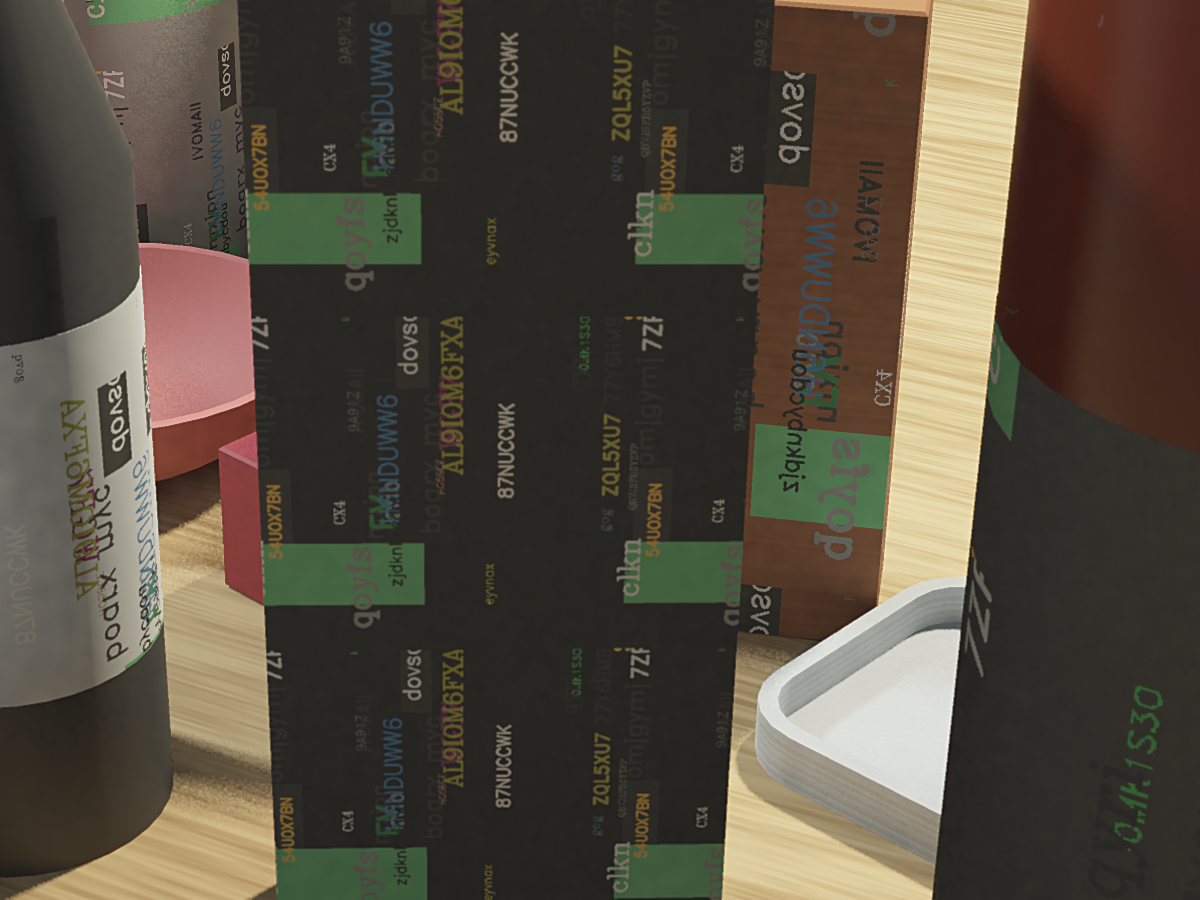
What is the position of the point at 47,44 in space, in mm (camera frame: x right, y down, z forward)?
(-95, -70, 445)

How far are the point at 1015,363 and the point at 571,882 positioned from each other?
117 millimetres

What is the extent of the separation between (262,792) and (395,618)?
149 millimetres

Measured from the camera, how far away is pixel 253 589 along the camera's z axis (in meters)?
0.595

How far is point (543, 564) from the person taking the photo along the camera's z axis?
15.41 inches

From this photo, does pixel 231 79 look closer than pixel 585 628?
No

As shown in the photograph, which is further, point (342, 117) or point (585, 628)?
point (585, 628)

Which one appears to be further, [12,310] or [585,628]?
[12,310]

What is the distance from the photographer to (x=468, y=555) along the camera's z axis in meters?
0.390

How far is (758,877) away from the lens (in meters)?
0.511

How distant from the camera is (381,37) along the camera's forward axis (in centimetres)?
35.0

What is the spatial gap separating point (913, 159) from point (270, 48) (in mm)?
209

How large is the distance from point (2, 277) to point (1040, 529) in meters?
0.188

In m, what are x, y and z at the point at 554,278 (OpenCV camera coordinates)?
(-0.007, -0.025, 0.369)

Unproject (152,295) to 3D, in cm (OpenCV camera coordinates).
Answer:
(-12.1, -4.2, 69.5)

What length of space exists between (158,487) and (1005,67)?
1.346ft

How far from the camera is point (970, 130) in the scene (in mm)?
872

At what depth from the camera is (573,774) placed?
1.346ft

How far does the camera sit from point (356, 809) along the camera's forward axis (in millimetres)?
411

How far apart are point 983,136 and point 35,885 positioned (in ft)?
1.561

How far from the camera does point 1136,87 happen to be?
330 mm

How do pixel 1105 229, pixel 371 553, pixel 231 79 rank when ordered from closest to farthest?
1. pixel 1105 229
2. pixel 371 553
3. pixel 231 79

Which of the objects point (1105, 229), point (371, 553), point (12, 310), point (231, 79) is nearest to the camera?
point (1105, 229)
